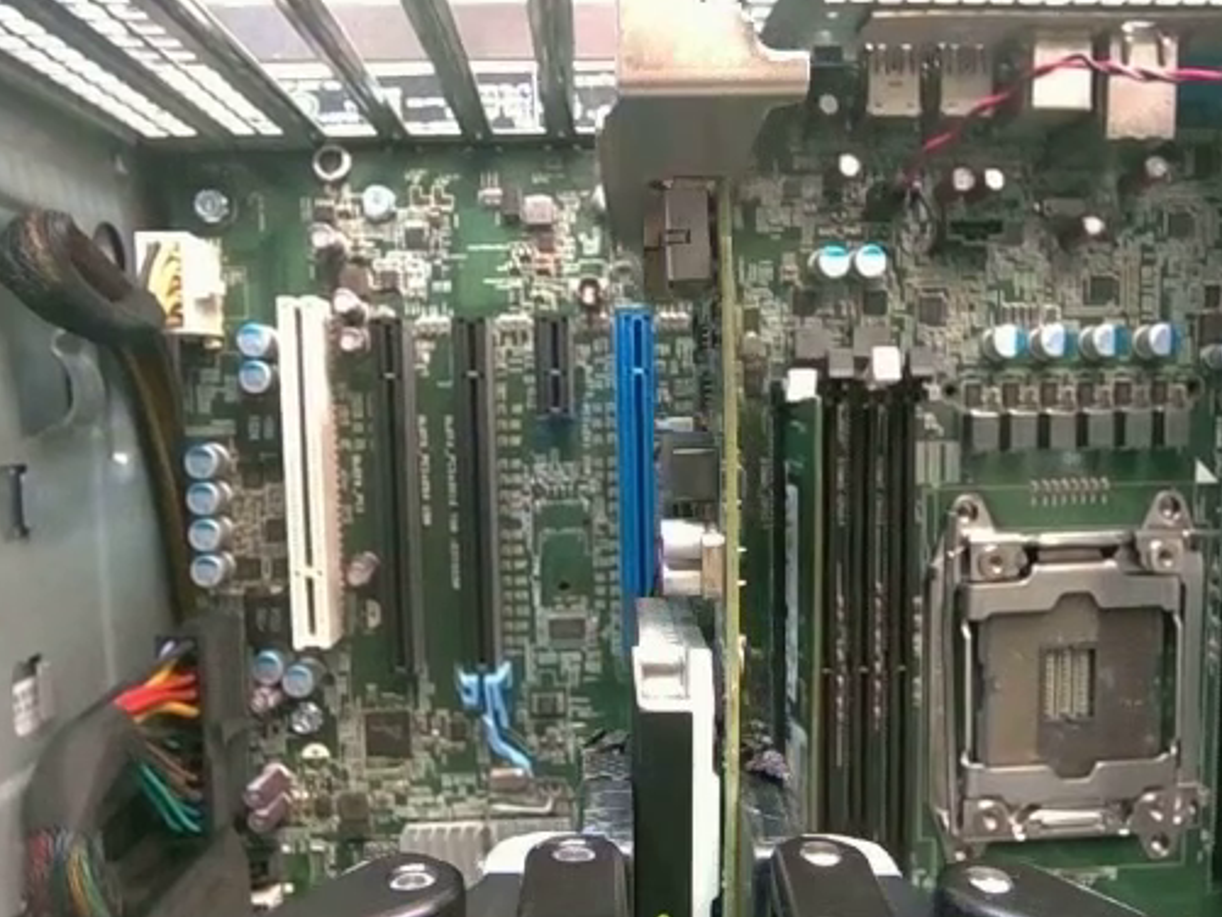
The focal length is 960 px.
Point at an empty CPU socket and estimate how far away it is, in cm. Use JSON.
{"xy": [1067, 681], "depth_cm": 25.8}
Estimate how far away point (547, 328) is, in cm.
23.6
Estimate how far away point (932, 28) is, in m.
0.219
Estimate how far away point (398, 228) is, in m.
0.242
